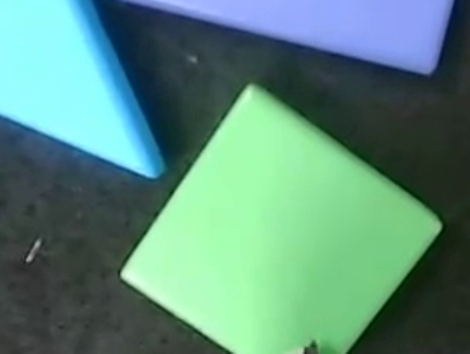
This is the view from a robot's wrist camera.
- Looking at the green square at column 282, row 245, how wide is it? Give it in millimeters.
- Something like 35 mm.
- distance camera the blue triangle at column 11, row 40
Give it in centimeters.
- About 10.9 cm.
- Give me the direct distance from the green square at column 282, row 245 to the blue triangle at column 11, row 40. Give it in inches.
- Looks like 1.8 in.
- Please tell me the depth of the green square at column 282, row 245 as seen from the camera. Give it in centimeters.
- Roughly 11.7 cm.
